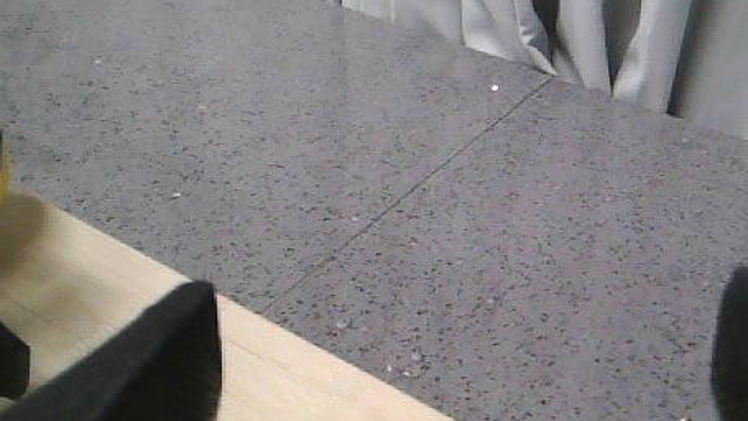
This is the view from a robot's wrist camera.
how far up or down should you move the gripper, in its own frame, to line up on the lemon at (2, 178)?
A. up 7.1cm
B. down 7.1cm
B
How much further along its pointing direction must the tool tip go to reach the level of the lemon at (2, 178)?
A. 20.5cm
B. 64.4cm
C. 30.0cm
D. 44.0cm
A
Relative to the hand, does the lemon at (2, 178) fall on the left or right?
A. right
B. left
B
